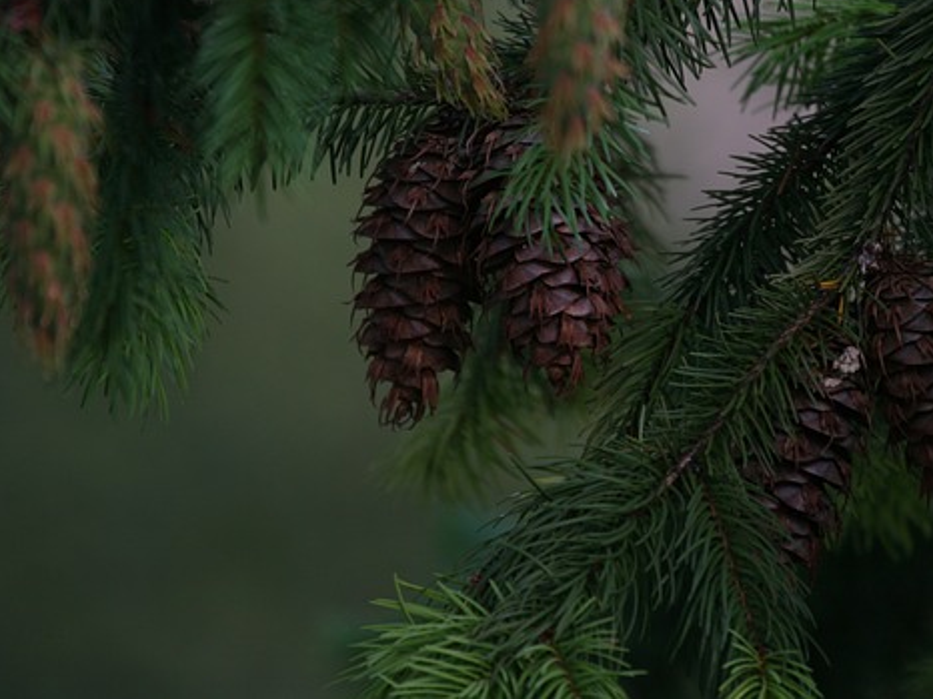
Is the small brown cone at (51, 203) nearer to the camera than the cluster of pine cones at (475, 267), or the other way round? Tell me briefly.
The small brown cone, I think.
For the small brown cone at (51, 203), is its width over 0.7 centimeters? Write 1 for yes and 0 for no.
1
Give your best guess for how wide the cluster of pine cones at (475, 267) is. No need to be exact. Tell me briefly.
It's about 6 centimeters across.
What's the real length of the small brown cone at (51, 203), longest dimension? No need to be exact. Tell me briefly.
About 6 centimeters, I think.
Estimate the true distance between the small brown cone at (51, 203) and the cluster of pine cones at (475, 267). No need to be exact. Tell me briefly.
roughly 14 centimeters
